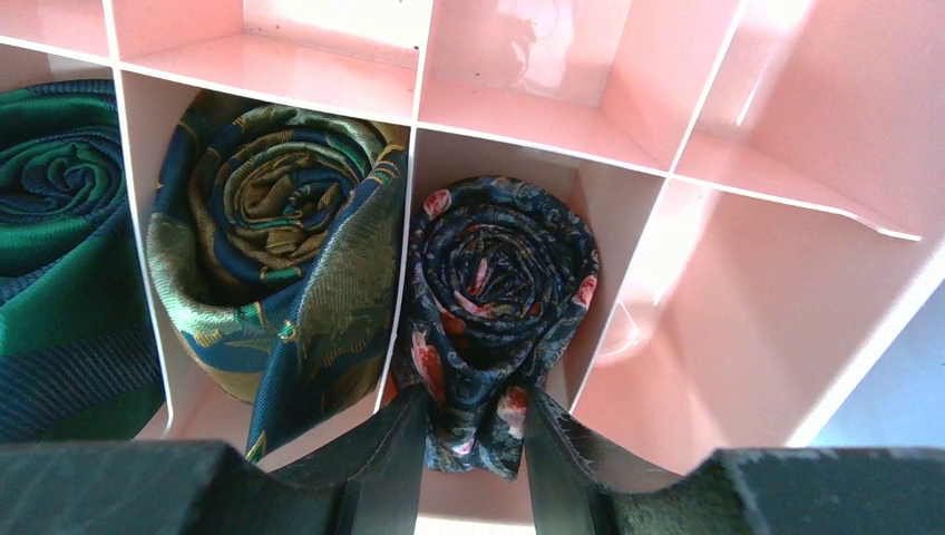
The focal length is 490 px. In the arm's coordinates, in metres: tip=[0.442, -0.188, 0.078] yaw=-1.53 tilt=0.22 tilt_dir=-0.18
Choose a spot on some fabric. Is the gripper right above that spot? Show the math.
Fabric: at (503, 262)
Going straight down, the gripper lands at: (473, 392)
Error right in the picture ≈ 0.010 m
Error up in the picture ≈ 0.035 m
Picture right, in the arm's axes = (cos(yaw), sin(yaw)) = (cos(-1.53), sin(-1.53)) = (0.041, -0.999)
Picture up, in the arm's axes = (-sin(yaw), cos(yaw)) = (0.999, 0.041)
Move = error right · picture right + error up · picture up = 0.010 · (0.041, -0.999) + 0.035 · (0.999, 0.041) = (0.035, -0.009) m
New position = tip + move = (0.442, -0.188) + (0.035, -0.009) = (0.477, -0.197) m
Length of the move = √(0.035² + (-0.009)²) = 0.036 m
Lined up (within 0.02 m)? 0.036 ≥ 0.02, so no
